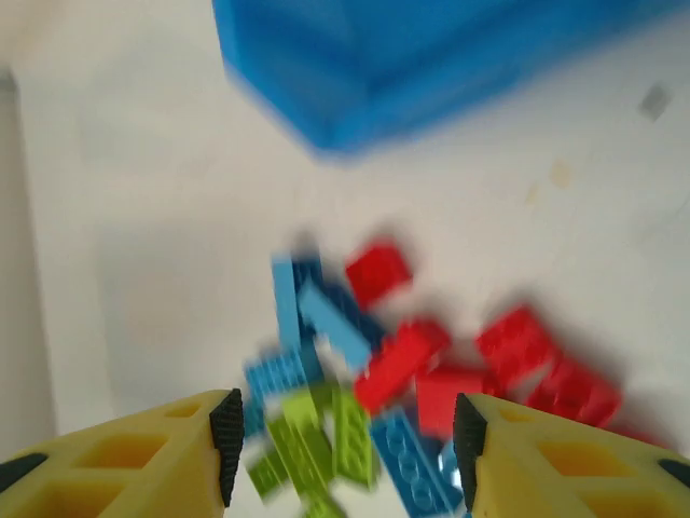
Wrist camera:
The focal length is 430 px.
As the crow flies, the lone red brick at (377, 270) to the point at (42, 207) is 24.3 inches.
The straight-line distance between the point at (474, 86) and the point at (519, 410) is 6.5 inches.
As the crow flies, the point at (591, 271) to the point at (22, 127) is 32.5 inches.
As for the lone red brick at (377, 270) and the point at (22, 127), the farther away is the point at (22, 127).
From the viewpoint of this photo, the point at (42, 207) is 25.2 inches away.
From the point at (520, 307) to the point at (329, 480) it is 7.3 inches.
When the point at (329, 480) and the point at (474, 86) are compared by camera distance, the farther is the point at (329, 480).
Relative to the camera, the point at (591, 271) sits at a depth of 8.4 inches.
